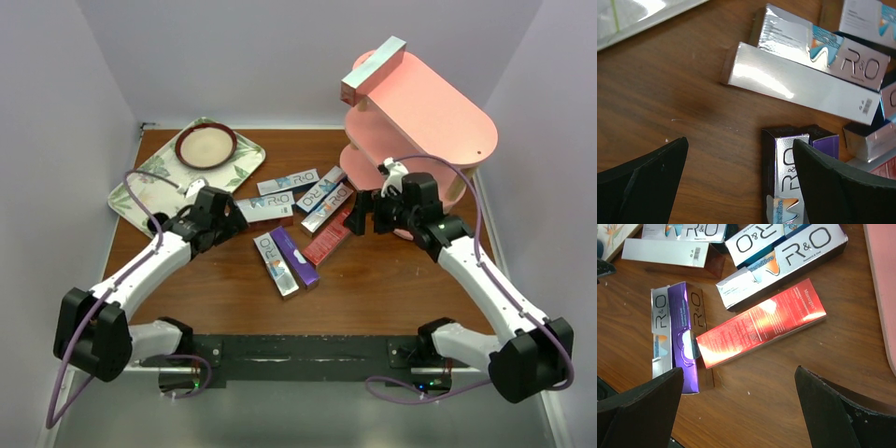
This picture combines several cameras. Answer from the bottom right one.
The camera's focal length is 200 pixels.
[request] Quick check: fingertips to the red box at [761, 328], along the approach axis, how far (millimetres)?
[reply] 118 millimetres.
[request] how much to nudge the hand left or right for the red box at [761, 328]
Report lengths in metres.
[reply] 0.032 metres to the right.
